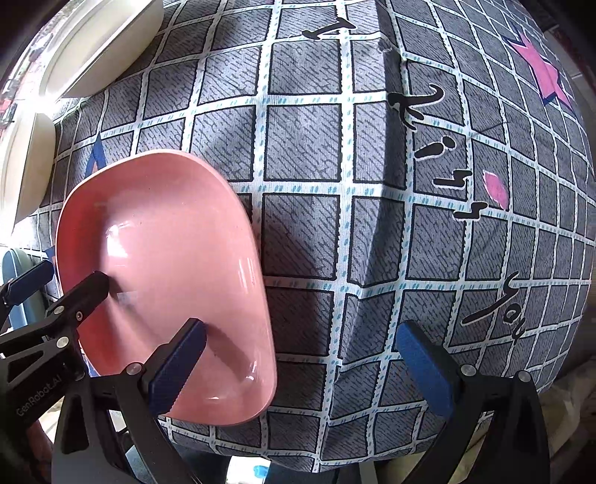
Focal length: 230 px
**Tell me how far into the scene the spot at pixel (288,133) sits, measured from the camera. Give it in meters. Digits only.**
0.099

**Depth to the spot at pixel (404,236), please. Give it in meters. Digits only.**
0.104

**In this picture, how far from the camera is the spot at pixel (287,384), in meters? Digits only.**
0.124

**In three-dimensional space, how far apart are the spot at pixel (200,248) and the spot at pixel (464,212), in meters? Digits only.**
0.141

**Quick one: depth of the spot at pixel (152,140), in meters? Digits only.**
0.103

